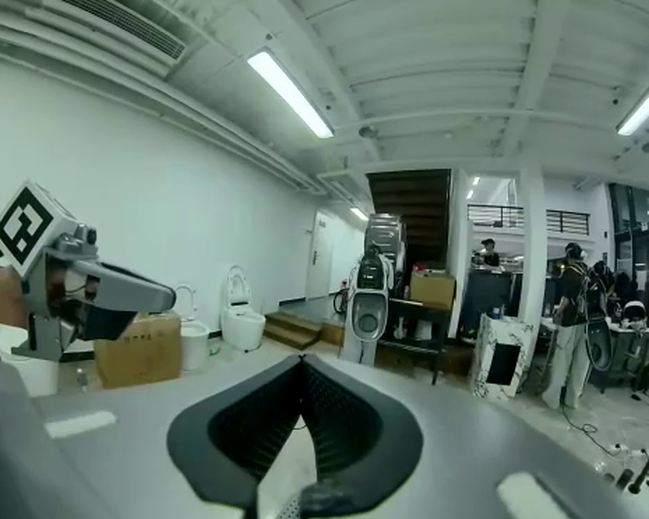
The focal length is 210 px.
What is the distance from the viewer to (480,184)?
5.750 m

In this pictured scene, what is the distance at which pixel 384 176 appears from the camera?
3213 mm

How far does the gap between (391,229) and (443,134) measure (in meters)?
1.405

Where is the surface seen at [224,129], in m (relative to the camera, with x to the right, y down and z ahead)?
(-1.063, -1.411, 1.872)

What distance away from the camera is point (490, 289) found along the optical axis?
2.299m

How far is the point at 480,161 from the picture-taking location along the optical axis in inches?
83.53

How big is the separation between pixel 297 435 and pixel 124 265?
205.0 cm

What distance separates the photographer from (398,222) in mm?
2890

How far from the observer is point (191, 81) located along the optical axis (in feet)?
4.762

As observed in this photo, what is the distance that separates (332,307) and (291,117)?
3460 millimetres

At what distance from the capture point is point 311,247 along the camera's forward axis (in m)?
4.451

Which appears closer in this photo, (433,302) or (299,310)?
(433,302)

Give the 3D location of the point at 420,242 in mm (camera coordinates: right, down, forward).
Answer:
(1868, -328, 3911)

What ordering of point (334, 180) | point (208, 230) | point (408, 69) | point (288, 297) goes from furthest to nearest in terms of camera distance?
point (288, 297) → point (334, 180) → point (208, 230) → point (408, 69)

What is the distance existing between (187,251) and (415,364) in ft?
10.021

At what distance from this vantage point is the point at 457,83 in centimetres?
135.4

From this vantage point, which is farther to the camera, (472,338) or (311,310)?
(311,310)

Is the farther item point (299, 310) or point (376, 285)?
point (299, 310)

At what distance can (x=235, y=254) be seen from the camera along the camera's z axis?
105.74 inches

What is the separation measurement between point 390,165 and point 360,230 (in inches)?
152.89

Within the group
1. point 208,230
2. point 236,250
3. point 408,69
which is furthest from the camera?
point 236,250

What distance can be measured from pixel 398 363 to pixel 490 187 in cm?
650.4

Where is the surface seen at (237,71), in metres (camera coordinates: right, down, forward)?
(-0.761, -1.730, 1.420)
